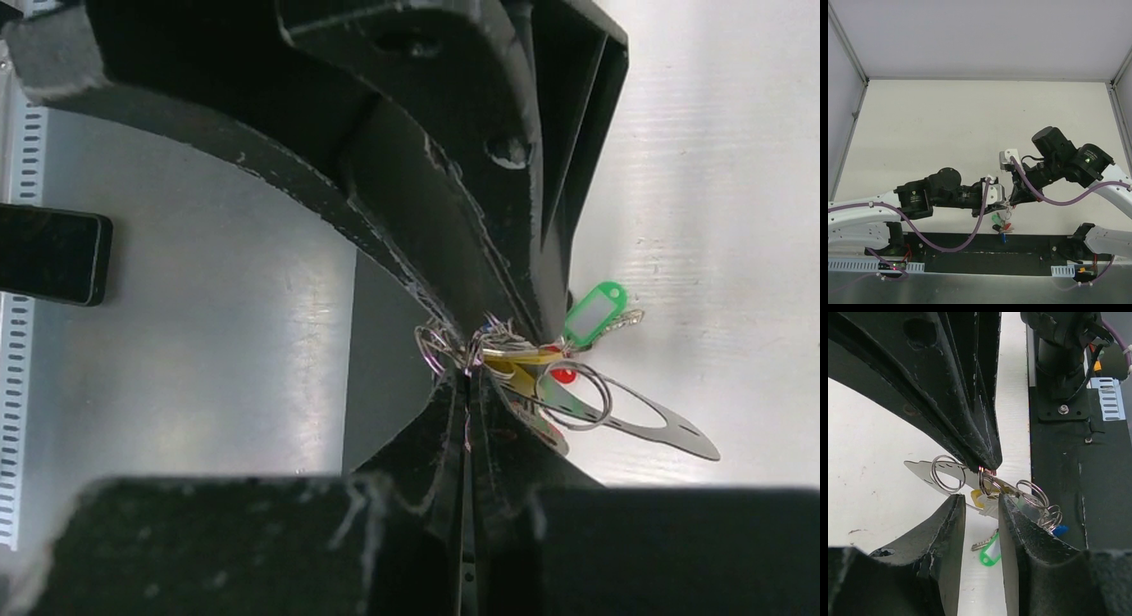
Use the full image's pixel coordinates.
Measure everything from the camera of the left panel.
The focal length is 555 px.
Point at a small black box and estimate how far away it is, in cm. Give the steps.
Pixel: (33, 250)
Edge pixels: (31, 297), (42, 208)
Span in the image = sqrt((42 - 31)^2 + (297 - 208)^2) = 90 px
Physical span: about 7.9 cm
Distance from the camera = focal length * physical span / span in the image = 555 * 7.9 / 90 = 48.7 cm
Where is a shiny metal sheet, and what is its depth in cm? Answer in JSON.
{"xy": [184, 321], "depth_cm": 45.3}
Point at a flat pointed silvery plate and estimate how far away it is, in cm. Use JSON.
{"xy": [653, 424], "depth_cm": 34.3}
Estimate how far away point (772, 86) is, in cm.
33.1
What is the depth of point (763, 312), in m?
0.33
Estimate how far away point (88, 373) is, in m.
0.48
